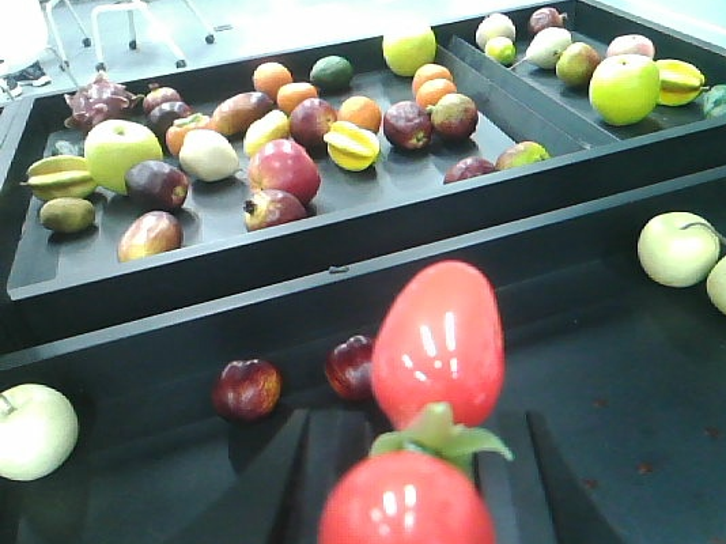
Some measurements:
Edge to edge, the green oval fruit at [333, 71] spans 8.3cm.
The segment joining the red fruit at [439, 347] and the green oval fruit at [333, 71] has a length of 127.9cm.
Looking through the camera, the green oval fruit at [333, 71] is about 131.8cm away.
